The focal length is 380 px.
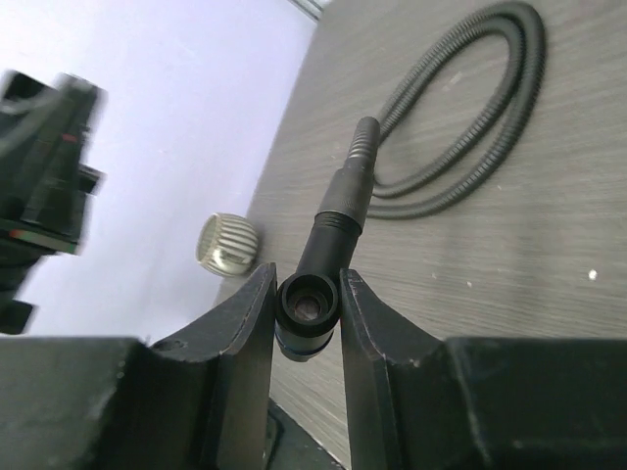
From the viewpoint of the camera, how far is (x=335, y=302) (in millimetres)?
130

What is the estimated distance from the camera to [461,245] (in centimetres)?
30.0

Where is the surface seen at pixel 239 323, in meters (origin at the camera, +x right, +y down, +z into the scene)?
(-0.018, 0.021, 0.090)

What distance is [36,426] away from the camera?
0.030 m

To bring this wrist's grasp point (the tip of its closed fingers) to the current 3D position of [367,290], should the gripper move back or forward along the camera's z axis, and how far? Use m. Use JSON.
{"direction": "back", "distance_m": 0.031}

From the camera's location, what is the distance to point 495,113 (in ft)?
1.007

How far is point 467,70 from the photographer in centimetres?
36.4

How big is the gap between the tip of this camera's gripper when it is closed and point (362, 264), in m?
0.246

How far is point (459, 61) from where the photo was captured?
37.8cm

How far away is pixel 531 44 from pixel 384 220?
19.1 centimetres

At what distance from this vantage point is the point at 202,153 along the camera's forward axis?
2.389 ft

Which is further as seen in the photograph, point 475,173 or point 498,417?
point 475,173

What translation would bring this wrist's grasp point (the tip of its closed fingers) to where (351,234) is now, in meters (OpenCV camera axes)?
(0.017, -0.018, 0.006)

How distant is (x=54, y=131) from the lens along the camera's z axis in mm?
171

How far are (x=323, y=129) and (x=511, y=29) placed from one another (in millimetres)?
300

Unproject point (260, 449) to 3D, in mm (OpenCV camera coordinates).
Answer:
(-14, 56, 99)

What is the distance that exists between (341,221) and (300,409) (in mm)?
300

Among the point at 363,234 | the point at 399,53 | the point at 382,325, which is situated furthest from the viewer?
the point at 399,53

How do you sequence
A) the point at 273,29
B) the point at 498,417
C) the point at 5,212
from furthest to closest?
the point at 273,29, the point at 5,212, the point at 498,417

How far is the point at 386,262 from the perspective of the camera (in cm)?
36.3

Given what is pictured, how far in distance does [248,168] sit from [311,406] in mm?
517

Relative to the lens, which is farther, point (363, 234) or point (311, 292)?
point (363, 234)

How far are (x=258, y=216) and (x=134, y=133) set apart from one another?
0.859ft

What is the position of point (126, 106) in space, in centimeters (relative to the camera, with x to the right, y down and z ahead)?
(-32.5, -22.2, 65.8)

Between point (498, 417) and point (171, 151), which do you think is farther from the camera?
point (171, 151)

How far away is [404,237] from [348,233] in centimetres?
21.3

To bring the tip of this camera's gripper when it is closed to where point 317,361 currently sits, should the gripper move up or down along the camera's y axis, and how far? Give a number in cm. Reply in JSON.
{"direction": "down", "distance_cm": 11.3}
